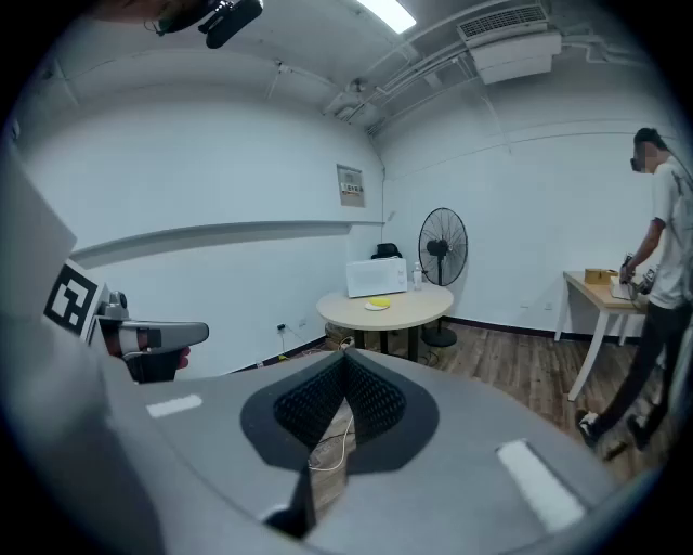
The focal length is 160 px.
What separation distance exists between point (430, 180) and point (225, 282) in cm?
264.6

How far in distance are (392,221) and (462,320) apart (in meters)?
1.736

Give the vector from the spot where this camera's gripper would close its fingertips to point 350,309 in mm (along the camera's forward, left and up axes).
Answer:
(908, -31, -182)

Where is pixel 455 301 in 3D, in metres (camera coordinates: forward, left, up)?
(1.896, -1.425, -0.388)

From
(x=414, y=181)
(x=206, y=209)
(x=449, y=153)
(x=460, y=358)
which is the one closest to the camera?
(x=206, y=209)

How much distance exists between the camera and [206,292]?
1.211 meters

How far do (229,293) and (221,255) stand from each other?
1.181 feet

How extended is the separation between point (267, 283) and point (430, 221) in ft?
5.938

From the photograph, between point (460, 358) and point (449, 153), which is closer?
point (460, 358)

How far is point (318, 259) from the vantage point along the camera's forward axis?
1.941 m

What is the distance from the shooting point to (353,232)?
2.158m

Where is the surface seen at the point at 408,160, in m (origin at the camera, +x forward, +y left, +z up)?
(2.025, -0.904, 1.615)

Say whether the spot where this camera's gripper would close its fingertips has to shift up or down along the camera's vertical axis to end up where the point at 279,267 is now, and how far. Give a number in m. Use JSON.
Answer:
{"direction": "up", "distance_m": 0.106}

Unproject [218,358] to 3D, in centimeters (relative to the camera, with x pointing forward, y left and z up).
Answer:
(123.9, 124.2, -83.4)

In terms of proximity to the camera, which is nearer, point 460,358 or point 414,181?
point 460,358

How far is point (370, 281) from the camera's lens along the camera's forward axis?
120.1 centimetres

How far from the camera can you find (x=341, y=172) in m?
1.966

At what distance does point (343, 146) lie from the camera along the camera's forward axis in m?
1.923

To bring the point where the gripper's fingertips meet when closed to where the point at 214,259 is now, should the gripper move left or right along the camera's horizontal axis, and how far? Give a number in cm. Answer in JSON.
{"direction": "left", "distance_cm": 119.1}

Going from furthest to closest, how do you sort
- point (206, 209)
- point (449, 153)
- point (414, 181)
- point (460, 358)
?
point (414, 181)
point (449, 153)
point (460, 358)
point (206, 209)

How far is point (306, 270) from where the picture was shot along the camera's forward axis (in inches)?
72.63

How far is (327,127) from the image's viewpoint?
1749 millimetres

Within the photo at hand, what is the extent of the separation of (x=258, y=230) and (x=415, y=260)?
2031mm

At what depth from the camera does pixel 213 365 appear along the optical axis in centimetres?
120.3

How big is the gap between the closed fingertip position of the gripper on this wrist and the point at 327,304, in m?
1.103

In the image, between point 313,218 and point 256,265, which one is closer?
point 256,265

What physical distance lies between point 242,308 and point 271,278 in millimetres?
419
